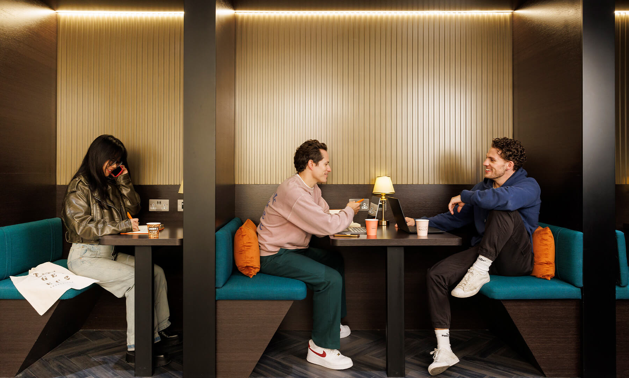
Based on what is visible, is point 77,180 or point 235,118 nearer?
point 77,180

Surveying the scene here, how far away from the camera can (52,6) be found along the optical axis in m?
3.29

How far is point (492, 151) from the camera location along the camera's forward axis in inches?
109

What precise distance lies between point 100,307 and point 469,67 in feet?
13.1

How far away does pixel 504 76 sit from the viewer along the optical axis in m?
3.39

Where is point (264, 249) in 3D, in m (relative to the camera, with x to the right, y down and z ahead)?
(-0.37, 0.45, 2.71)

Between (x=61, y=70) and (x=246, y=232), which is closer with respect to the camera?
(x=246, y=232)

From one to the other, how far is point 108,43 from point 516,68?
146 inches

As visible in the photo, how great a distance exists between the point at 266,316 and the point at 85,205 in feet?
4.97

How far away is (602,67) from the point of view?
2.50 m

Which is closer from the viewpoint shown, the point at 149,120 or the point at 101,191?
the point at 101,191

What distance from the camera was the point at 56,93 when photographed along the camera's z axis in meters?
3.38

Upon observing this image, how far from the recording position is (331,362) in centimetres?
254

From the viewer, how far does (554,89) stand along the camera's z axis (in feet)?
9.16

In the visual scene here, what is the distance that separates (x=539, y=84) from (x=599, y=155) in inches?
31.9

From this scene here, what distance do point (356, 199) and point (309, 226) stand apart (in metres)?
0.80

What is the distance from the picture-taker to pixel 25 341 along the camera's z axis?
7.98 ft

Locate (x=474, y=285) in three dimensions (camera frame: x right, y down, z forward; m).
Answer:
(1.08, 0.65, 2.49)

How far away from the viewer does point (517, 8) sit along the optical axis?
131 inches

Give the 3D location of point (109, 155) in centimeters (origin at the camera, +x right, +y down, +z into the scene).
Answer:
(-154, -25, 277)

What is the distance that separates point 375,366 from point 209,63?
2.36 meters
